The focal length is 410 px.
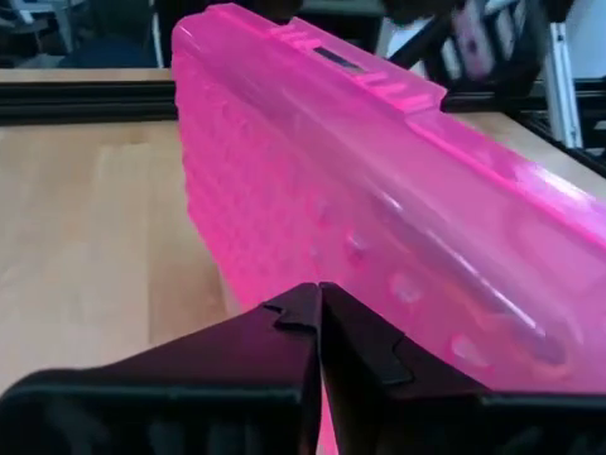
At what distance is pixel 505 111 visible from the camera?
1.918ft

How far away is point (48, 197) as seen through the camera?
31.8 cm

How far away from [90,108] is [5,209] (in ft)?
0.556

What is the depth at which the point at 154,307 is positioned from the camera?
0.249 m

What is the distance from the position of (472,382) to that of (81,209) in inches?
12.78

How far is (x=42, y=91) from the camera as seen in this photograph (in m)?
0.437

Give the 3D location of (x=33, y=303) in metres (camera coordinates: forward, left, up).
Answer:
(0.237, 0.166, -0.047)

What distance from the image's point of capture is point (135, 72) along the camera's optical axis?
530 millimetres

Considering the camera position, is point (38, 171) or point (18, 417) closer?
point (18, 417)

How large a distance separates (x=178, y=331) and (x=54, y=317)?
0.075 m

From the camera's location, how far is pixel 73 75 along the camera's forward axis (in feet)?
1.638

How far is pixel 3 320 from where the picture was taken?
22.4 cm

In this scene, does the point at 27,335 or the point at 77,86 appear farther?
the point at 77,86

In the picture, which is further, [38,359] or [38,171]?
[38,171]

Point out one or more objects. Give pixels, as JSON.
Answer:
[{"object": "pink lid", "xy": [364, 201]}]

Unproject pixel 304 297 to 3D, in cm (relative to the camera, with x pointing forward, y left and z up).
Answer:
(9.3, 0.0, -1.6)

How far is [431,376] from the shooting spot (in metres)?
0.062

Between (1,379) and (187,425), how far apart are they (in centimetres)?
22.8
